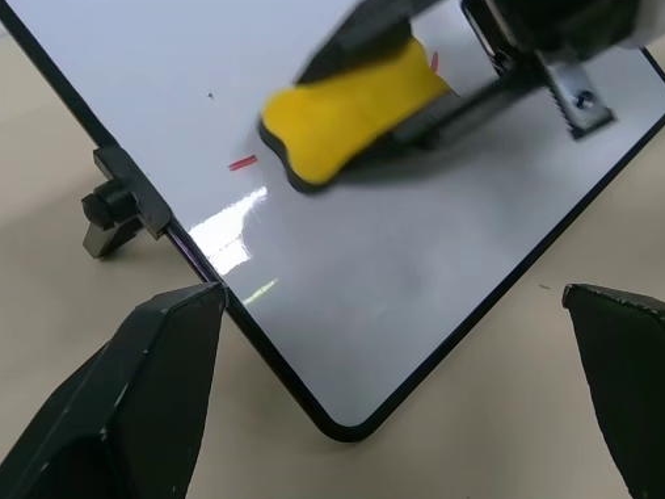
<question>I want to know how far the point at 576,264 is from the camera.
A: 22 cm
B: 14 cm
C: 8 cm</question>
<answer>A: 22 cm</answer>
<question>I want to know how far the point at 398,367 is from the camera.
A: 4 cm
B: 11 cm
C: 18 cm
D: 7 cm</question>
<answer>C: 18 cm</answer>
<question>I want to know how far the point at 428,256 is from the camera.
A: 20 cm
B: 32 cm</question>
<answer>A: 20 cm</answer>
<question>I want to know how far the point at 11,485 is from the camera.
A: 6 cm
B: 9 cm</question>
<answer>A: 6 cm</answer>
<question>I want to know how far the point at 488,469 is from the camera.
A: 17 cm
B: 10 cm</question>
<answer>A: 17 cm</answer>
<question>I want to know how far the point at 367,214 is from the camera.
A: 37 cm
B: 19 cm
C: 71 cm</question>
<answer>B: 19 cm</answer>
<question>In this image, is the point at 619,347 over 19 cm away from the camera?
A: Yes
B: No</question>
<answer>B: No</answer>
<question>distance from the point at 576,264 to the point at 398,367?
A: 45 cm
B: 21 cm
C: 10 cm</question>
<answer>C: 10 cm</answer>
